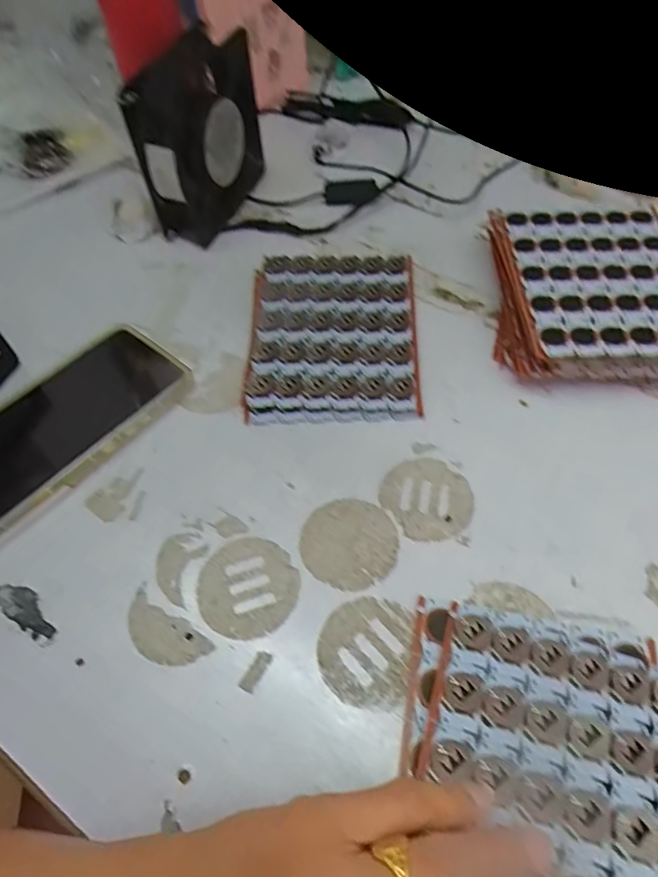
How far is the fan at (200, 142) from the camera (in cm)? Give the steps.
Endpoints: (178, 37), (207, 246)
Physical size: about 17.1 cm
Size in pixels = sqrt((207 - 178)^2 + (246 - 37)^2) = 211 px
Focal length: about 550 px
Distance = focal length * physical size / size in pixels = 550 * 17.1 / 211 = 44.6 cm
